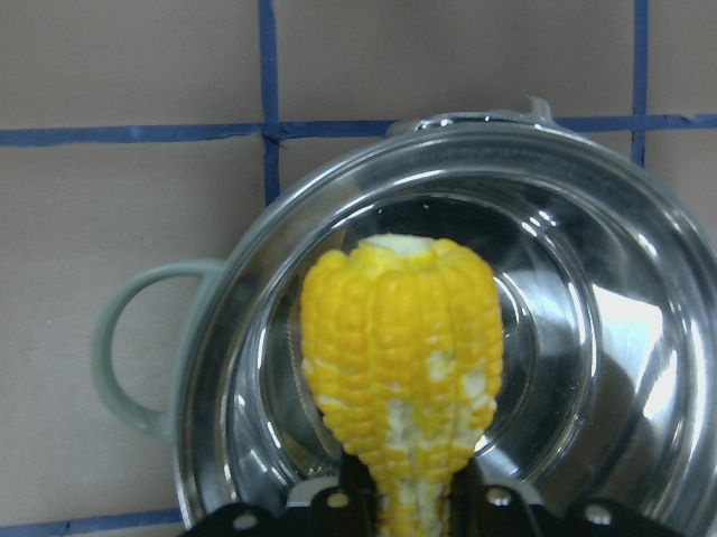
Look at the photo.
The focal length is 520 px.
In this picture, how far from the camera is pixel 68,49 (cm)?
Approximately 29.0 cm.
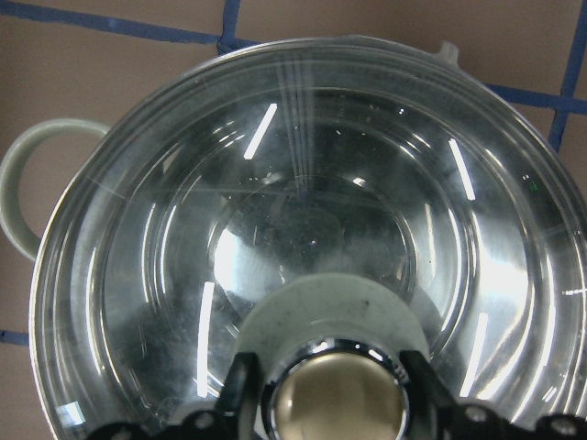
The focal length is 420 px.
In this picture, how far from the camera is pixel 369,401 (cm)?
Approximately 12.4 cm.
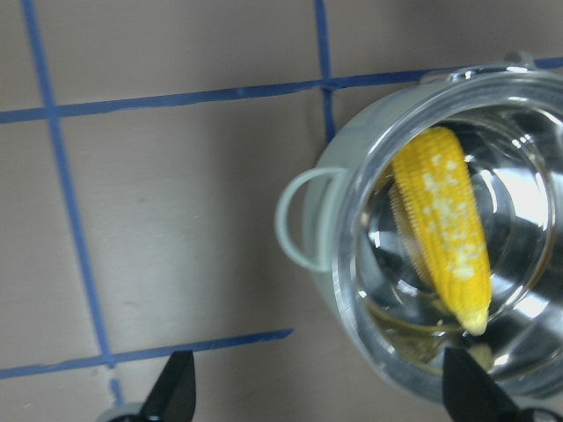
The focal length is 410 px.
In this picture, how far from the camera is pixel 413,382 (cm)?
Approximately 30.6 cm.
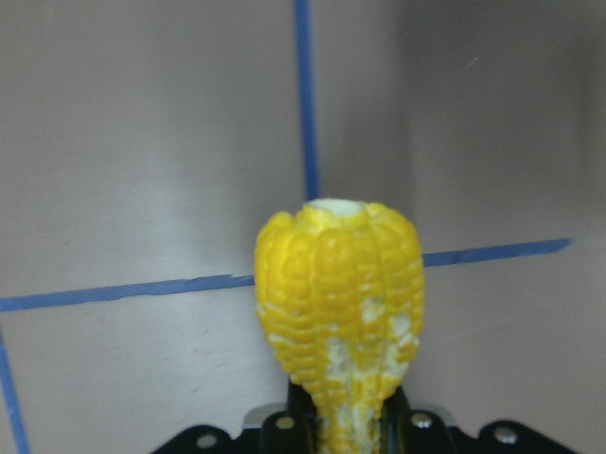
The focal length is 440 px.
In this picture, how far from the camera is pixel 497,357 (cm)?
Approximately 36.5 cm.
